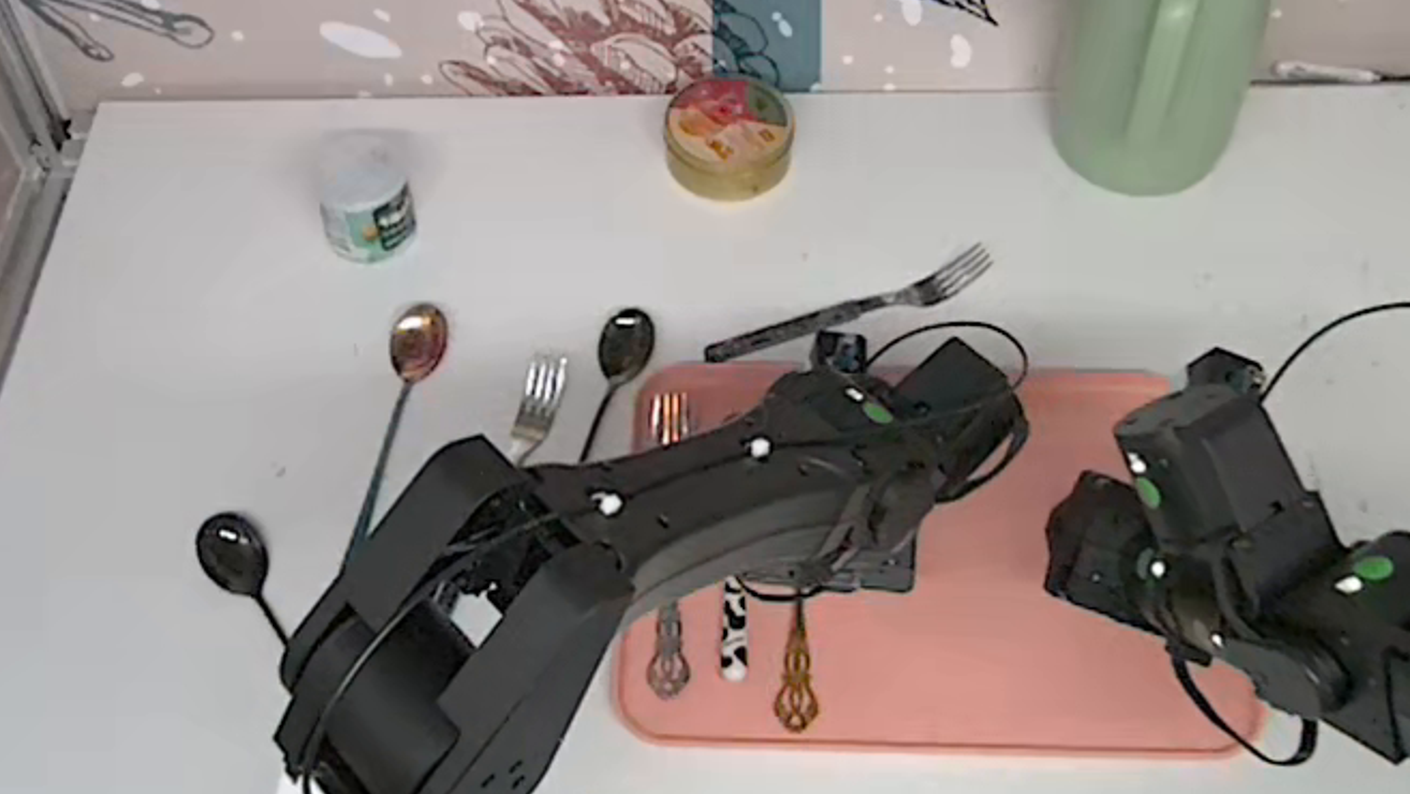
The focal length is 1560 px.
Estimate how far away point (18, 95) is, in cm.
122.2
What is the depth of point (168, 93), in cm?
125.6
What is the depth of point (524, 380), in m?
1.060
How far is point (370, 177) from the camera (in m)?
1.118
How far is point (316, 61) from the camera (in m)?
1.240
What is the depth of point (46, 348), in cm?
111.2
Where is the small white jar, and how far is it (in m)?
(363, 181), 1.111 m
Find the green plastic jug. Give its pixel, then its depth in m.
(1153, 67), 1.031 m
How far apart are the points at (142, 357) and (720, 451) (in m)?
0.588
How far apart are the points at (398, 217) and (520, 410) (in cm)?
17.7
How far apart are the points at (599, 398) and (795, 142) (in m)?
0.274
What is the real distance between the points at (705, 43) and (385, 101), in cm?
26.3
